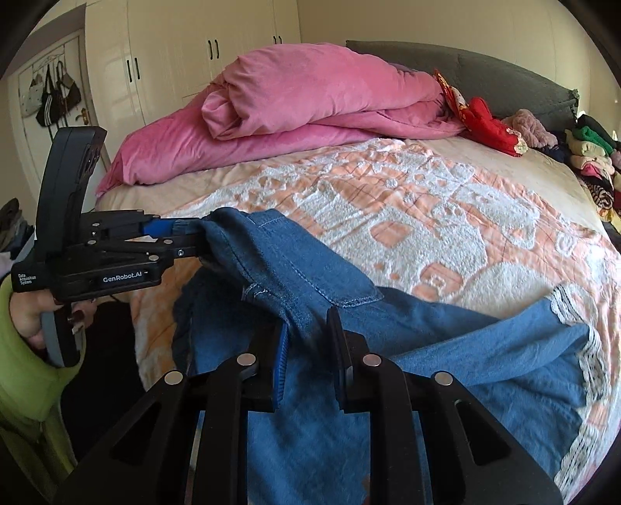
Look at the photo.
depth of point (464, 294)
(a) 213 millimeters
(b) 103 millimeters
(a)
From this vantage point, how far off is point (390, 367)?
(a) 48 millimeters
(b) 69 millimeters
(b)
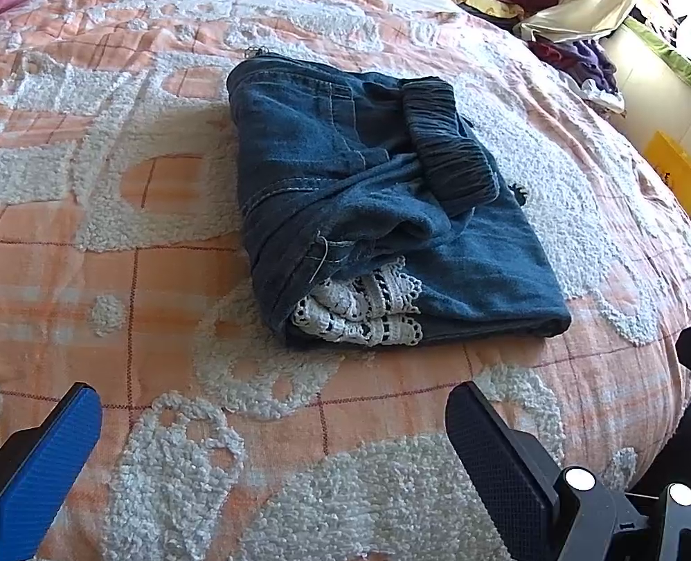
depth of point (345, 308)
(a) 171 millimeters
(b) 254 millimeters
(a)
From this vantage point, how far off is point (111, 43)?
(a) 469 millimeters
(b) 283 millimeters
(b)
